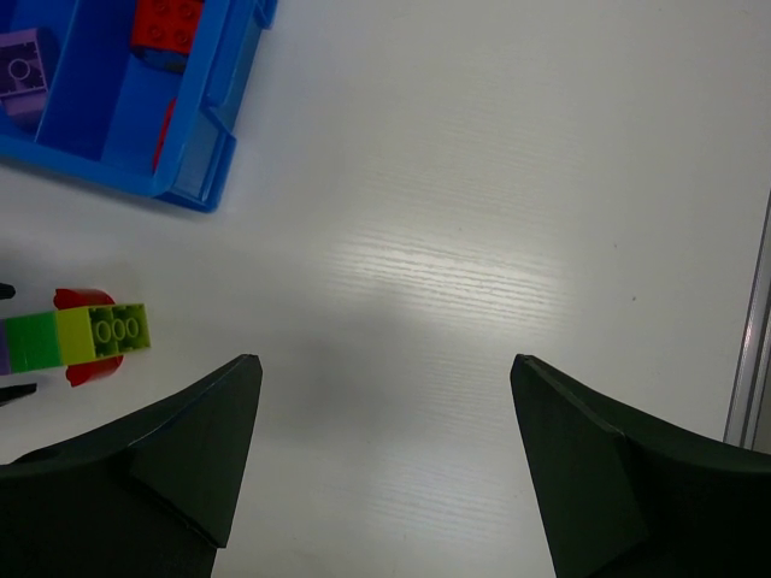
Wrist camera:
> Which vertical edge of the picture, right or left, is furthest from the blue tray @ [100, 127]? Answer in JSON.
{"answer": "right"}
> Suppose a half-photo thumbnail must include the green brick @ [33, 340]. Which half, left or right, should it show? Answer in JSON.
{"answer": "left"}
